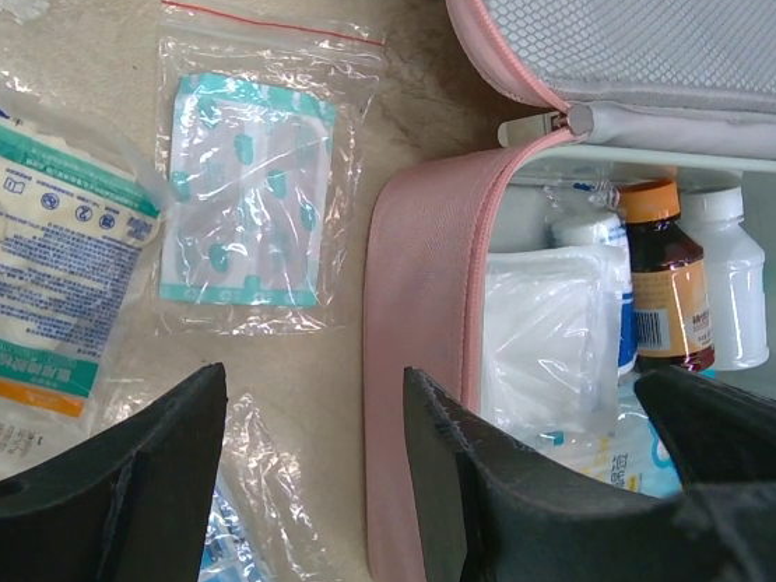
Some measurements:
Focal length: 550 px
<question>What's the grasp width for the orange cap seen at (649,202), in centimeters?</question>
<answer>2.7 centimeters</answer>
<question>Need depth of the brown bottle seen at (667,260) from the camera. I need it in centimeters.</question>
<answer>26.7 centimeters</answer>
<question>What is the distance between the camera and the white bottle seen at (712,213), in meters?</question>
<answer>0.287 meters</answer>
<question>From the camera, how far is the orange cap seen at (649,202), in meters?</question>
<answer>0.268 meters</answer>
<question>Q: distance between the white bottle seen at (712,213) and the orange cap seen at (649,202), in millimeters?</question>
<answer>49 millimeters</answer>
